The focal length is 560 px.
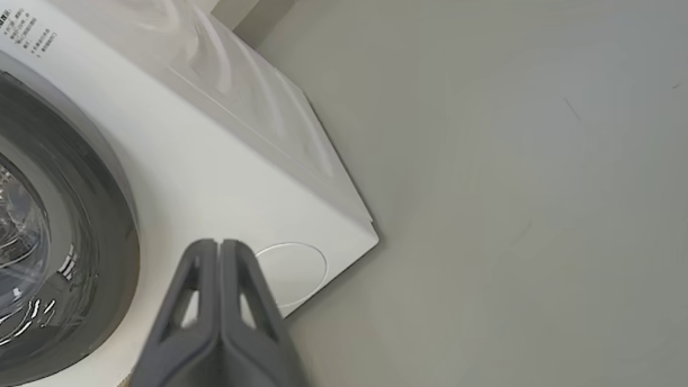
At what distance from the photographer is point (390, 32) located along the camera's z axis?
899 millimetres

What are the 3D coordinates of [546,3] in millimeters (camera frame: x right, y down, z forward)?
(226, -218, 698)

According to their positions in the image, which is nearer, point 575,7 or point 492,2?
point 575,7

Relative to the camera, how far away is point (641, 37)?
23.32 inches

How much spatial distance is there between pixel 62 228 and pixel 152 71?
17.7 centimetres

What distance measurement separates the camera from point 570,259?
1.743 ft

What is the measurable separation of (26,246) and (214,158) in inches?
11.07

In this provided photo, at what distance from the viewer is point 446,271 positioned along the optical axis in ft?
1.990

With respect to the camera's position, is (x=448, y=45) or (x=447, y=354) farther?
(x=448, y=45)

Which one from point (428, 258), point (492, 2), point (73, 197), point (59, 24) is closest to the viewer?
point (59, 24)

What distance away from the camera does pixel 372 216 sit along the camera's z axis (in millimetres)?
713

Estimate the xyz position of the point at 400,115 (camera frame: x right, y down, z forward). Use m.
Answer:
(0.071, -0.105, 0.778)

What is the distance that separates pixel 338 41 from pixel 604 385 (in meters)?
0.697

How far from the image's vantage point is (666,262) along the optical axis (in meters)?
0.481

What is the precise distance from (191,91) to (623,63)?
0.407 metres

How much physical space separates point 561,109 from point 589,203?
0.114 meters

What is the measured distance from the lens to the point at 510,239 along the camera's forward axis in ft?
1.895

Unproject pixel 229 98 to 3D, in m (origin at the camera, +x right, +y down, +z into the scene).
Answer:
(-0.117, -0.099, 0.565)

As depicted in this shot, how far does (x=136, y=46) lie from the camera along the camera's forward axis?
466 millimetres

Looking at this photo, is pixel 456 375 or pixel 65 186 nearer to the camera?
pixel 65 186

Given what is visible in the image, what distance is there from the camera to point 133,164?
1.622 ft

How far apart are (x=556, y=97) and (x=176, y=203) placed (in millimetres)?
399

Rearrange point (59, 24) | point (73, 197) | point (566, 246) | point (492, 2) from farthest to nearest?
point (492, 2)
point (566, 246)
point (73, 197)
point (59, 24)
